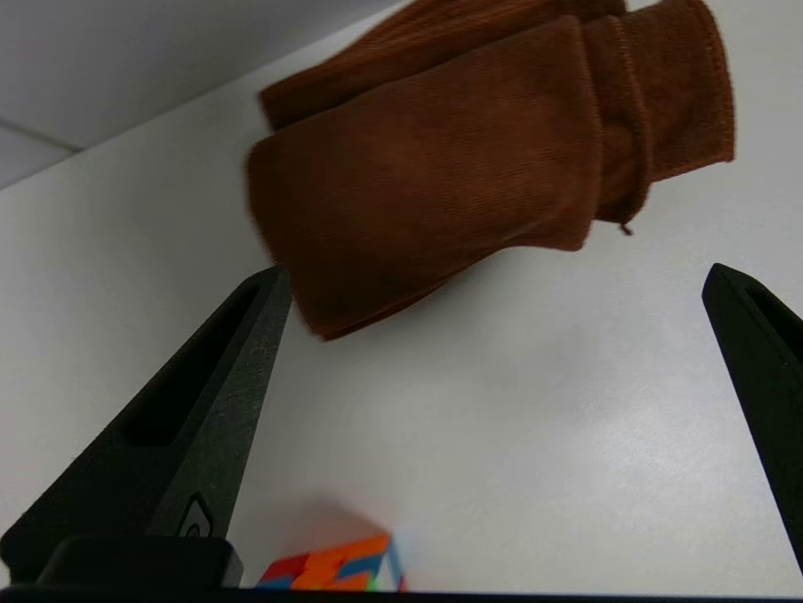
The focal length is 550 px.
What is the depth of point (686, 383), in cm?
24.8
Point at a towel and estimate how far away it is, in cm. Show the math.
Pixel: (452, 167)
Edges: (252, 214), (723, 44)
Size in pixels = sqrt((723 - 252)**2 + (214 - 44)**2) = 501 px
Physical size ~ 15.9 cm
Depth = focal length * physical size / size in pixels = 550 * 15.9 / 501 = 17.5 cm
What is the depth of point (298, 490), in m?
0.248
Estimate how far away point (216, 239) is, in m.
0.254
